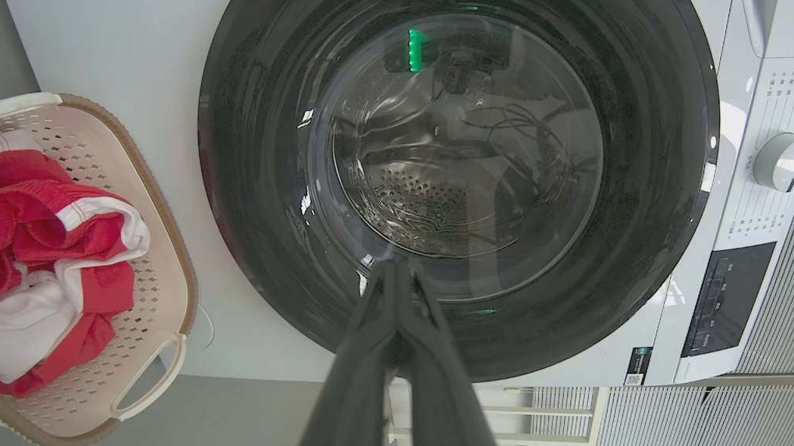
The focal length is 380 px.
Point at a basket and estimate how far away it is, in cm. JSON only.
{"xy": [167, 297], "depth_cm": 43.7}
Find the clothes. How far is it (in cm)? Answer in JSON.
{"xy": [19, 258], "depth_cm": 29.5}
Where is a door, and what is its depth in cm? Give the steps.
Pixel: (643, 242)
Endpoints: (200, 156), (716, 156)
Span in pixels = 716 - 200 = 516 px
Actual span ≈ 42.9 cm
Distance = focal length × actual span / span in pixels = 380 × 42.9 / 516 = 31.6 cm
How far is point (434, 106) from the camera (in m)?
0.359
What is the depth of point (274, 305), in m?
0.402
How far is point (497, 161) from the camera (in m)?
0.368
